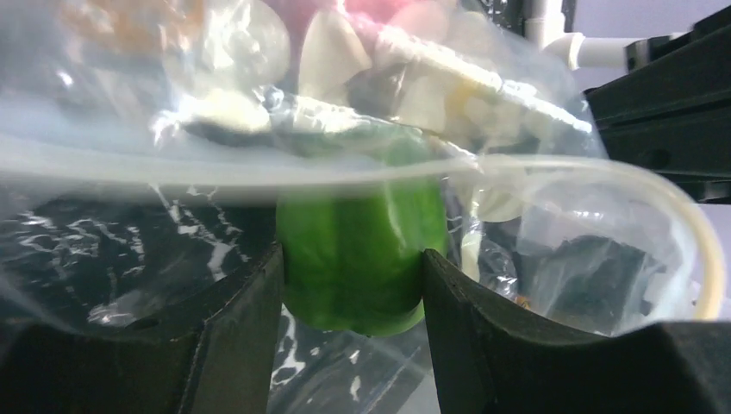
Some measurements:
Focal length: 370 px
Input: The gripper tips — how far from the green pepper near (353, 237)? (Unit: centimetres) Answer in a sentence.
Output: The distance separating the green pepper near (353, 237) from the fingertips is 2.1 centimetres.
